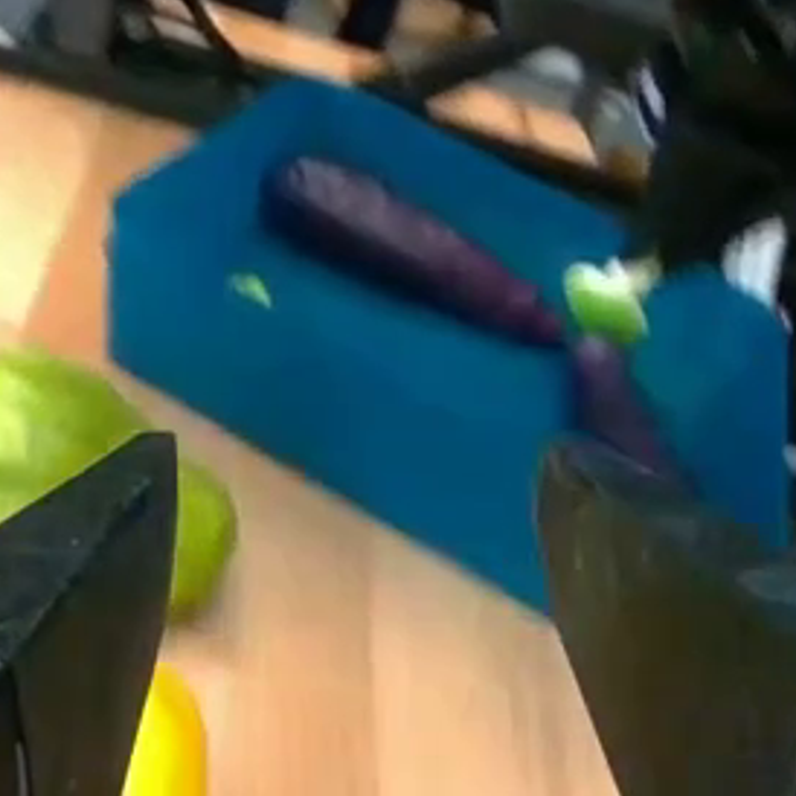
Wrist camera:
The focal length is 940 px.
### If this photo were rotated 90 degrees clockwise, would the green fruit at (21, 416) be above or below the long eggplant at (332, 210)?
above

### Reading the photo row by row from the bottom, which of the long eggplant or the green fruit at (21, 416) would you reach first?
the green fruit

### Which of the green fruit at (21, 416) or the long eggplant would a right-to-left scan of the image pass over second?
the green fruit

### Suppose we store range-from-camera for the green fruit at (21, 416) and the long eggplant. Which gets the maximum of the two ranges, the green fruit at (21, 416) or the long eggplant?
the long eggplant

